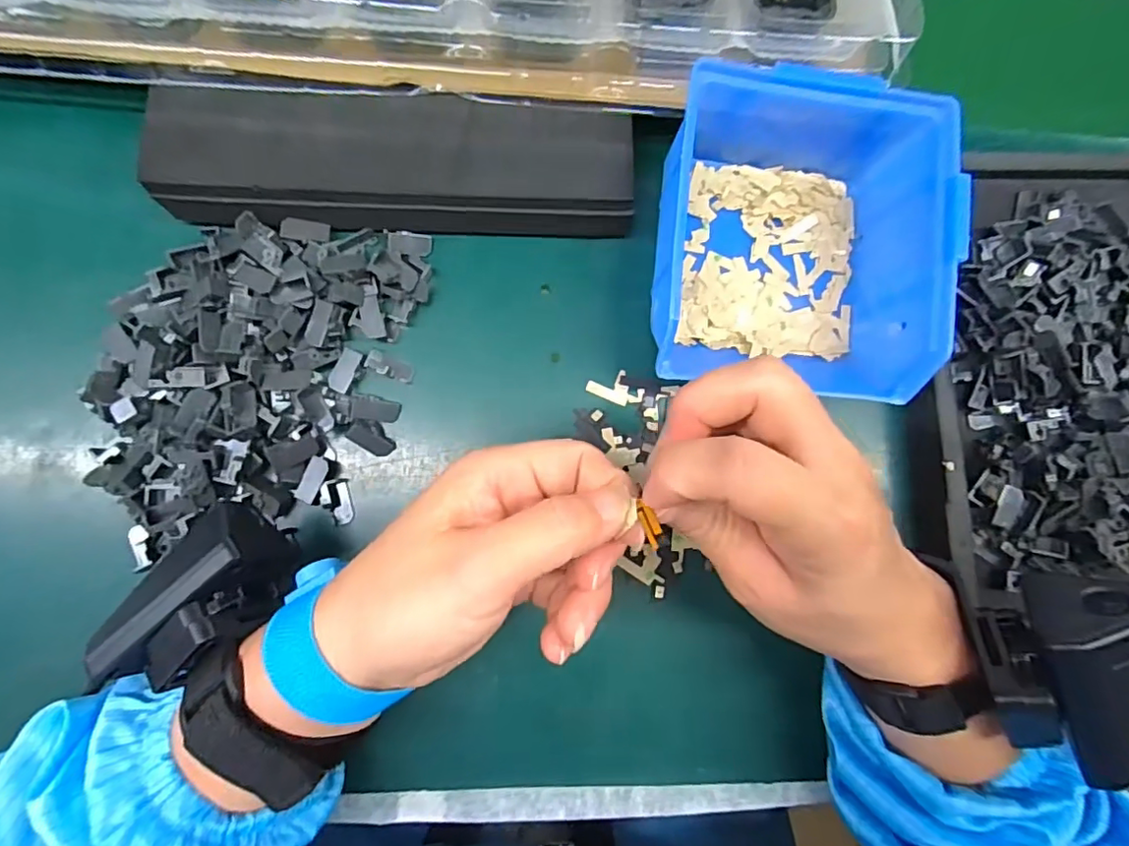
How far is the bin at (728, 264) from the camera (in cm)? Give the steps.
Edge pixels: (819, 68), (821, 396)
Real span ≈ 15.5 cm
Span in pixels = √((821 − 819)² + (396 − 68)²) = 328 px
Focal length ≈ 560 px
Distance = focal length × real span ÷ span in pixels = 560 × 15.5 ÷ 328 = 26.5 cm
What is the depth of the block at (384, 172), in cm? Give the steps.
Edge pixels: (137, 153), (634, 169)
Real span ≈ 23.8 cm
Span in pixels = √((634 − 137)² + (169 − 153)²) = 497 px
Distance = focal length × real span ÷ span in pixels = 560 × 23.8 ÷ 497 = 26.8 cm
